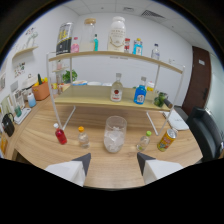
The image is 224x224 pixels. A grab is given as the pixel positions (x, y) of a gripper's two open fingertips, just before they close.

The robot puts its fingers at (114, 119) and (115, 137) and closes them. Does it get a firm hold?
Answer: No

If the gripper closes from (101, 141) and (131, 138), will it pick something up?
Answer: No

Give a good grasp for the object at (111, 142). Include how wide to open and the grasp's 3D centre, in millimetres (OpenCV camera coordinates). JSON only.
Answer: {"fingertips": [[102, 127], [128, 131]], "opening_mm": 83, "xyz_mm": [11, 53, 268]}

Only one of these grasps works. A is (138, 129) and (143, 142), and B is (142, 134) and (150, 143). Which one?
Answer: B

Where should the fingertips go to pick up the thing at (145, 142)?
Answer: [[143, 131], [148, 146]]

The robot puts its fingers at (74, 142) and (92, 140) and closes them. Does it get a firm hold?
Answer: No

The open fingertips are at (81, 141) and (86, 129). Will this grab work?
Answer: Yes

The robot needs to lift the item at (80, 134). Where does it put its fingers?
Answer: [[75, 133], [89, 136]]

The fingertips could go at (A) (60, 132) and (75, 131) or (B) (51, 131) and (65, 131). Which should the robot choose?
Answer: B

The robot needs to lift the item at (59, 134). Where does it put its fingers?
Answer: [[52, 131], [65, 131]]

